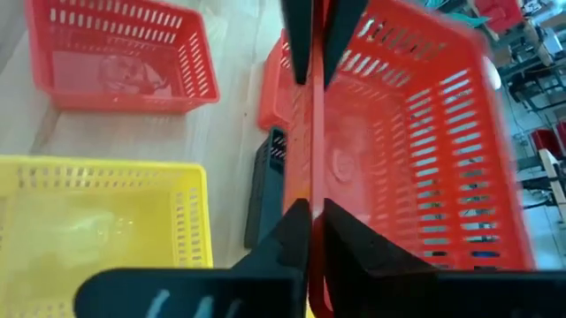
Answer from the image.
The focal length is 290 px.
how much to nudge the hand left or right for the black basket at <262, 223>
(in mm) 34 left
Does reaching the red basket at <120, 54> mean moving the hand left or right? left
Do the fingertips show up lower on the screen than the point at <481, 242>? No
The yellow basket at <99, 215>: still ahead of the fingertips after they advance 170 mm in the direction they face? No
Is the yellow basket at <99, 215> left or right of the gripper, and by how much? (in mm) 172 left
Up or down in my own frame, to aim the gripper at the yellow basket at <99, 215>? down
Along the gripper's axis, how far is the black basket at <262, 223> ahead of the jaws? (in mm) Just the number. 180
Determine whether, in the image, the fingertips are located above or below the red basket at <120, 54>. Below
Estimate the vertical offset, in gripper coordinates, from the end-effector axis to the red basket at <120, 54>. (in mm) 56 up
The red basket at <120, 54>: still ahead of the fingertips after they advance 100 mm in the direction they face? Yes
